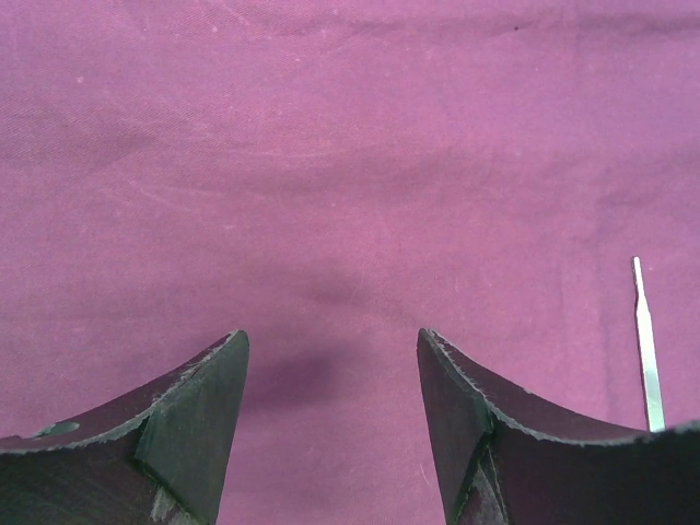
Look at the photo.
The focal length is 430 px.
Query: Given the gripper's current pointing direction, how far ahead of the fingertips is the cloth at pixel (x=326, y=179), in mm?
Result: 74 millimeters forward.
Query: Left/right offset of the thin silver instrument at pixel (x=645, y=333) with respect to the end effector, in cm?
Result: 17.2 centimeters to the right or so.
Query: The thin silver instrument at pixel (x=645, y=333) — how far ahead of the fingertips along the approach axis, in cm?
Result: About 4.9 centimeters, forward only.
